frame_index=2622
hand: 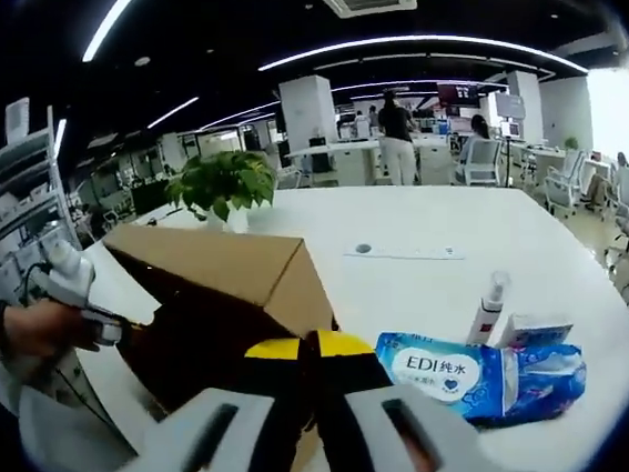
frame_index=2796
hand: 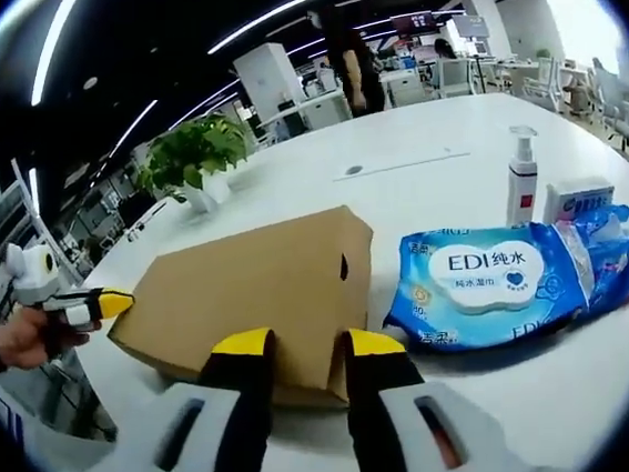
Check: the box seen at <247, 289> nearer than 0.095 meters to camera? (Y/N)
N

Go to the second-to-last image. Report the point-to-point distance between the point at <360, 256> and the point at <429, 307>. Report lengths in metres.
0.22 meters

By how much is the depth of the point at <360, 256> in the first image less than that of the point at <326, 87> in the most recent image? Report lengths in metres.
3.81 meters

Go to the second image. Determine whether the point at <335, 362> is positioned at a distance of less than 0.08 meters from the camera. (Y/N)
N

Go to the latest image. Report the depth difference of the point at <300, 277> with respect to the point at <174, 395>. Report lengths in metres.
0.09 meters

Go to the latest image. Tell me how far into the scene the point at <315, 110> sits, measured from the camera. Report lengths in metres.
2.76 meters

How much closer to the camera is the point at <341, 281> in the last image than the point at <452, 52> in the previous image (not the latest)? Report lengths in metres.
2.78 meters

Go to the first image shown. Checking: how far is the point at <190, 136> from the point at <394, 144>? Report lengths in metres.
5.14 meters

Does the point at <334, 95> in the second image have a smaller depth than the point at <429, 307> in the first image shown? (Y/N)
N

